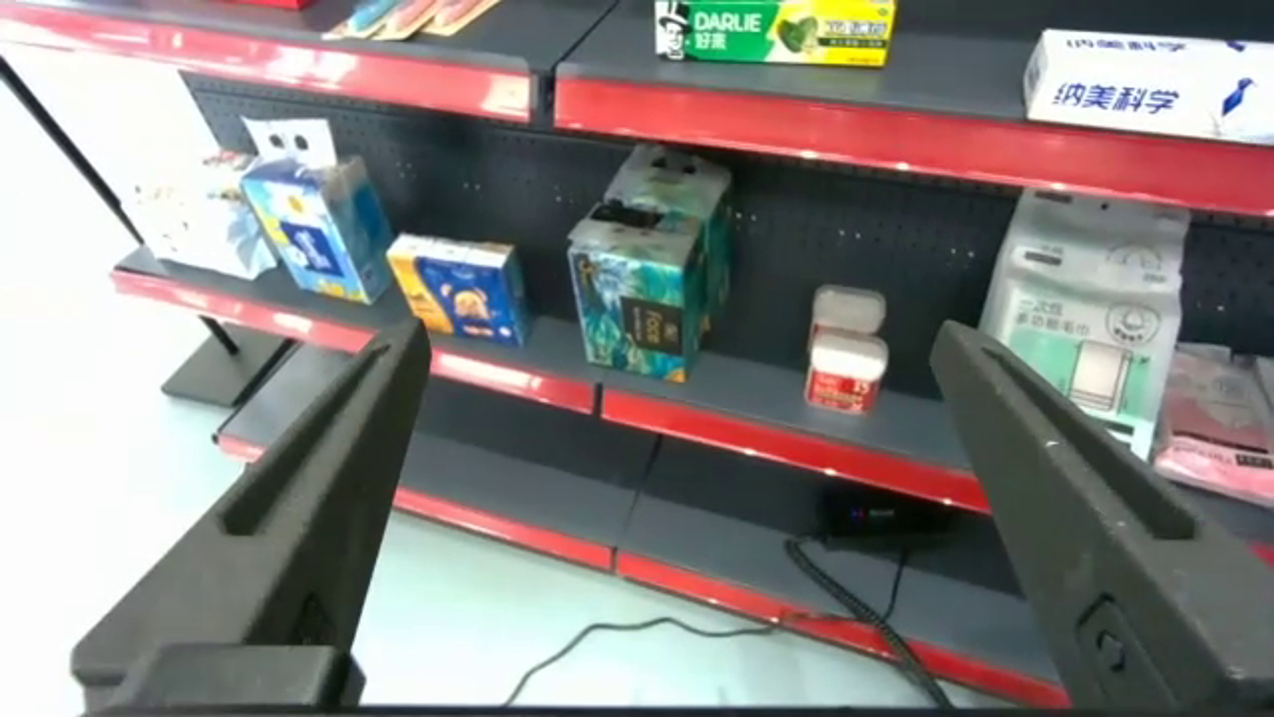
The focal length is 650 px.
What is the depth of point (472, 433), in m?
1.17
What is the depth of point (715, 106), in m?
0.51
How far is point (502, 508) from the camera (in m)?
1.07
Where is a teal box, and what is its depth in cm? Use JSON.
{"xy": [645, 259], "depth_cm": 68.7}
